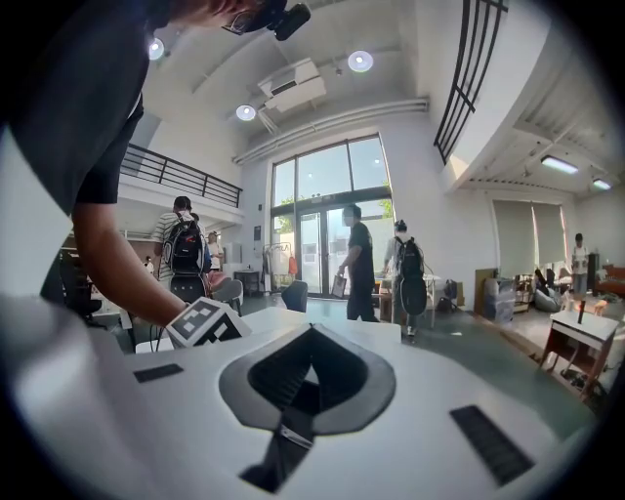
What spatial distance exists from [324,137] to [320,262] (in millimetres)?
3617

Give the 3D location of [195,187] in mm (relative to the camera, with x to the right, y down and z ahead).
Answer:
(-3383, -1816, 3331)

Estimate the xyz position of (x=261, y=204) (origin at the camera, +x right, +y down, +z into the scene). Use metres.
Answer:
(-1.713, -1.480, 4.453)

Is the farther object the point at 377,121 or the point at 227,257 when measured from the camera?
the point at 227,257

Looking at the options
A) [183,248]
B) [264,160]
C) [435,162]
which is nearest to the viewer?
[183,248]

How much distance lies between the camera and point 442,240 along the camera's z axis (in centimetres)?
250.3

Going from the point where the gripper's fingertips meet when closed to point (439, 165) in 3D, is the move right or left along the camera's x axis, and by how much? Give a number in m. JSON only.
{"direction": "right", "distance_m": 2.862}

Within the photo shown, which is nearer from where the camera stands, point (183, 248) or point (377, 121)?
point (183, 248)

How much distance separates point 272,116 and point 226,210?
11.552ft

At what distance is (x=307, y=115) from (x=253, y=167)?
2553 millimetres

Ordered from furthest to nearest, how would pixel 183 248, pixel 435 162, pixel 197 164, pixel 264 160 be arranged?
pixel 264 160, pixel 197 164, pixel 435 162, pixel 183 248

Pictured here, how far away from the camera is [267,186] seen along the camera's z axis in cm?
442.9

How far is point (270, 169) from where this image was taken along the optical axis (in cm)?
458.3

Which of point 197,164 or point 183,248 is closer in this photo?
point 183,248

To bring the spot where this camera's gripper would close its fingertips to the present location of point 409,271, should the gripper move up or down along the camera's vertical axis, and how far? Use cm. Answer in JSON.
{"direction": "down", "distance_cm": 21.4}

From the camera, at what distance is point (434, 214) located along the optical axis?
2.588 metres

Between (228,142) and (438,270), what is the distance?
23.495 ft

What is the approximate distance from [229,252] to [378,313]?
4.633 metres

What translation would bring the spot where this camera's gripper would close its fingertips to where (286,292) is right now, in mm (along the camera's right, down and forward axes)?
(-320, 436, 1561)

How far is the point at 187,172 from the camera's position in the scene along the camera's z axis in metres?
3.058

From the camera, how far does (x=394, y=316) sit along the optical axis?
6.068ft

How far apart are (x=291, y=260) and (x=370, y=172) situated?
3.067m

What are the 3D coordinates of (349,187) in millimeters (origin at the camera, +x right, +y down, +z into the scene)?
(903, -1672, 3633)

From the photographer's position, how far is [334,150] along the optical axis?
385.6cm

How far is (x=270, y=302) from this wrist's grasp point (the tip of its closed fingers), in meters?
3.925

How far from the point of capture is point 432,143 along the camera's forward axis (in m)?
2.505

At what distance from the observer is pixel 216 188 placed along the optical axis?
393.8 centimetres
